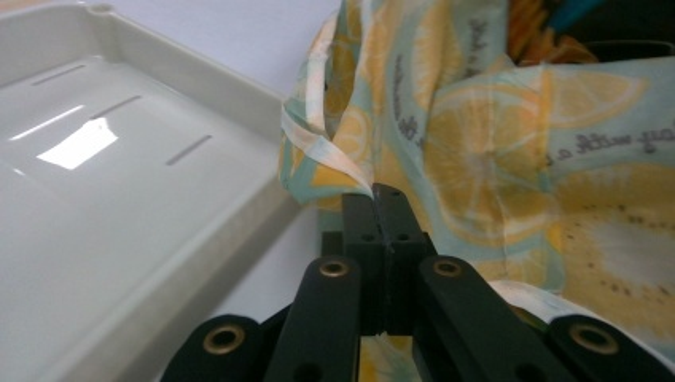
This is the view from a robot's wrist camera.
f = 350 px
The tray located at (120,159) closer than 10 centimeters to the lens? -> No.
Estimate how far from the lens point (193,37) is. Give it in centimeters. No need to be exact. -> 30
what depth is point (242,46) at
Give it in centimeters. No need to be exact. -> 31
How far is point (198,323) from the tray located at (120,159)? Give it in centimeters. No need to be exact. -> 11
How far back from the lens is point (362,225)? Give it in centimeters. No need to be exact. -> 9
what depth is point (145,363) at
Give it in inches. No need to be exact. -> 5
